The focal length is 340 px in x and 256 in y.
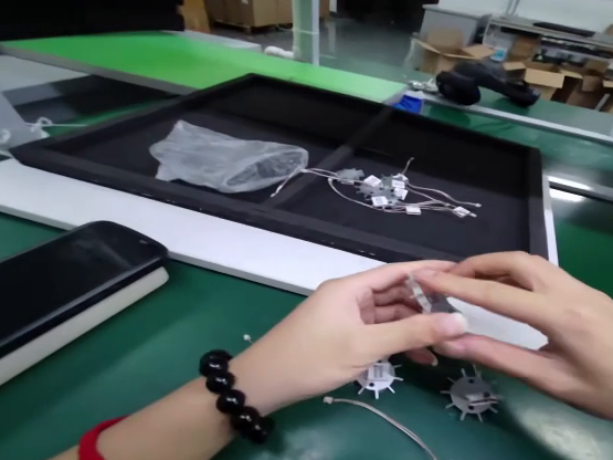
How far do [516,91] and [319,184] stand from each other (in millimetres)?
733

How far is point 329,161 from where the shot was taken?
1.492ft

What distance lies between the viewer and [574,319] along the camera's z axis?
12.4 cm

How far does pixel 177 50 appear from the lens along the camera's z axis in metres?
0.936

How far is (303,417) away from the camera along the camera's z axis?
235mm

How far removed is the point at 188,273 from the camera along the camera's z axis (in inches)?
13.23

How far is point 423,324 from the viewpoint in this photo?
0.158 meters

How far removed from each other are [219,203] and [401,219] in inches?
7.25

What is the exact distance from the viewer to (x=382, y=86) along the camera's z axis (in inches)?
30.66

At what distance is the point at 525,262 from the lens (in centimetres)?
16.0

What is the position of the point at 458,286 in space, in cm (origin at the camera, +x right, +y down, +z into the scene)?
(7.5, 3.8, 15.6)

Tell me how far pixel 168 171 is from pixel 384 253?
25.4cm

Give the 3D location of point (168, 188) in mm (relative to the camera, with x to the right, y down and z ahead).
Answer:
(-127, -52, 387)

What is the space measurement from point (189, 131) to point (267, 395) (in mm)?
411

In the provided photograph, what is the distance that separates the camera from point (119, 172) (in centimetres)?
41.2

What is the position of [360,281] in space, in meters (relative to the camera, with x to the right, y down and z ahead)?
(0.032, 0.039, 0.190)
